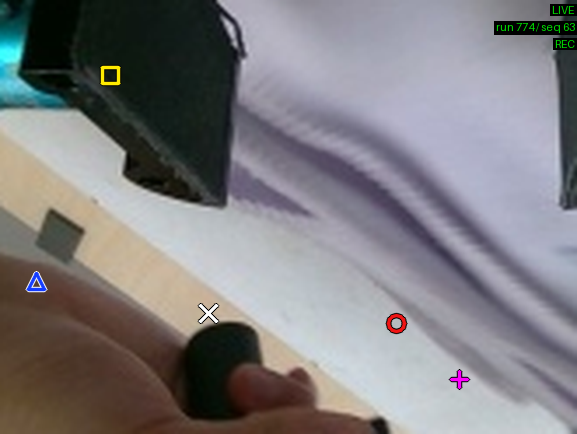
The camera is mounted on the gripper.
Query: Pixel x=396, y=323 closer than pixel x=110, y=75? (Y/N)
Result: N
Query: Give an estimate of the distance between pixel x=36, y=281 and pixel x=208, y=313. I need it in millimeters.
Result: About 184 mm
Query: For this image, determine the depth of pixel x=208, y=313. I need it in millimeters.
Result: About 413 mm
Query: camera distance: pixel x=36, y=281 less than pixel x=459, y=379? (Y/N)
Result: Y
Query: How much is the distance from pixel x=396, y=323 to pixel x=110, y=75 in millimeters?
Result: About 261 mm
